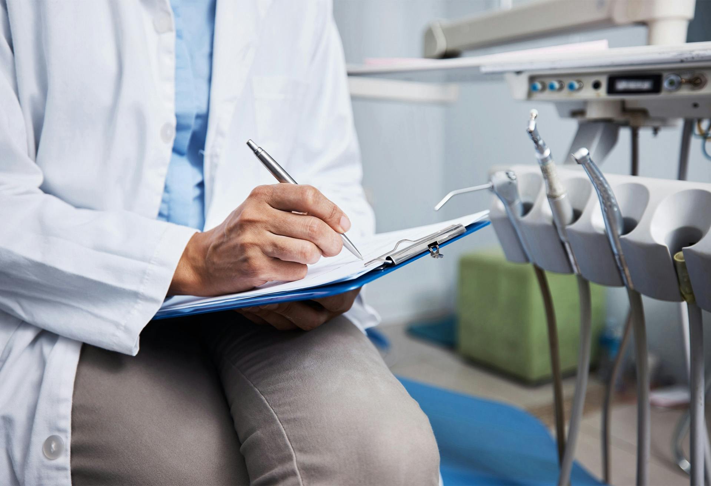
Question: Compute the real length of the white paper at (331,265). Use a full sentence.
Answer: Physically, the white paper at (331,265) is about 11.3 inches in length.

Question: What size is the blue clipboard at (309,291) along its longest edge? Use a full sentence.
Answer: Measured end to end, the blue clipboard at (309,291) is approximately 10.1 inches.

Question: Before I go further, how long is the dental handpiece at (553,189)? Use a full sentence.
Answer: At its longest, the dental handpiece at (553,189) measures roughly 6.2 inches.

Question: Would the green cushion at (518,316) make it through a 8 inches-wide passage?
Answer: No.

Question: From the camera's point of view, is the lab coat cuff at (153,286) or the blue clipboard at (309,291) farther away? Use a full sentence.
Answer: Of the blue clipboard at (309,291) and the lab coat cuff at (153,286), the more distant from the viewpoint is the lab coat cuff.

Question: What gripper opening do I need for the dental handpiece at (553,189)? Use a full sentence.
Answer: The physical width of the dental handpiece at (553,189) comes out to 0.7 inches.

